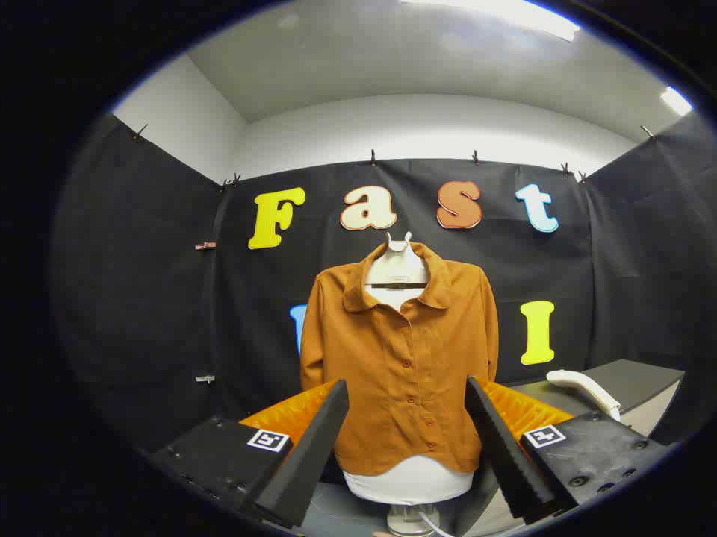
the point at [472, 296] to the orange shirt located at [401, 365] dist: 22.5 cm
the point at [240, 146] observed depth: 155.3 cm
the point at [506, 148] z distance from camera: 116.5 cm
